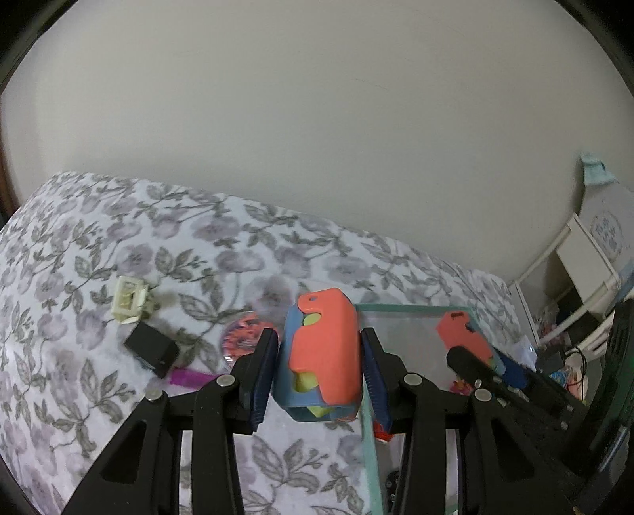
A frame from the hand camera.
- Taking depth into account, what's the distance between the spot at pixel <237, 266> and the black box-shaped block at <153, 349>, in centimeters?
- 16.2 cm.
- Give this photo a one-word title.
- Grasped
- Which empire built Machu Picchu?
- The Inca Empire
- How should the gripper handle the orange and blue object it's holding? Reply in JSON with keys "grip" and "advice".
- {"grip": "firm but gentle, from both sides", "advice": "Keep it level and steady, and lower it slowly before letting go."}
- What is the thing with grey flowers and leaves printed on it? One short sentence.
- It's a white floral cloth covering the work surface.
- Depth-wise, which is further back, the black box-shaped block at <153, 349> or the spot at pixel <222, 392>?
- The black box-shaped block at <153, 349>.
